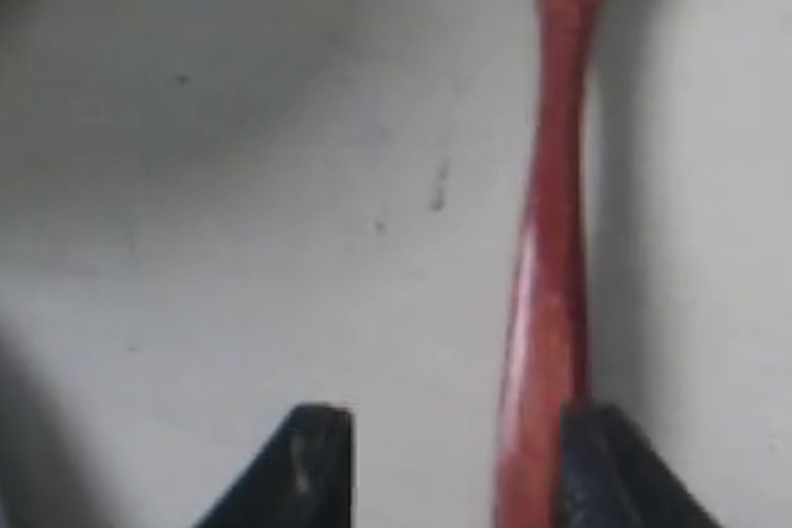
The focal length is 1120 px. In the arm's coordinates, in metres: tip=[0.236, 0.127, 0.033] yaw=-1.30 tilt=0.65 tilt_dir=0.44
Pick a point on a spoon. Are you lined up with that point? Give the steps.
Spoon: pixel (551, 253)
Spot straight below the gripper: (493, 490)
Error right in the image: about 0.009 m
Error up in the image: about 0.034 m
Image right, in the arm's axes = (cos(yaw), sin(yaw)) = (cos(-1.30), sin(-1.30)) = (0.267, -0.964)
Image up, in the arm's axes = (-sin(yaw), cos(yaw)) = (0.964, 0.267)
Move = error right * image right + error up * image up = 0.009 * (0.267, -0.964) + 0.034 * (0.964, 0.267) = (0.035, 0.000) m
Target = tip + move = (0.236, 0.127) + (0.035, 0.000) = (0.271, 0.127) m
Length of the move = sqrt(0.035^2 + 0.000^2) = 0.035 m
Lined up (within 0.02 m)? 0.035 >= 0.02, so no
